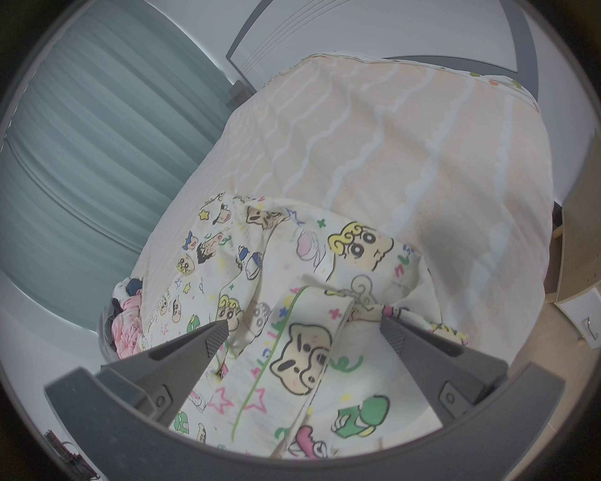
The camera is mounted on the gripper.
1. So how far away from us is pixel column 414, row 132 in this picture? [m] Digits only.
0.130
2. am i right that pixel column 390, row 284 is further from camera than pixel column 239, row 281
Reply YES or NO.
NO
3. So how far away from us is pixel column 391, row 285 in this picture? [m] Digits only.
0.099
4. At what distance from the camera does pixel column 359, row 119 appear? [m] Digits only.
0.187
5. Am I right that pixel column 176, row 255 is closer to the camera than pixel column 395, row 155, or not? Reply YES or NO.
NO
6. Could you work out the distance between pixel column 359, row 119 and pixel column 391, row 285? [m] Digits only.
0.218
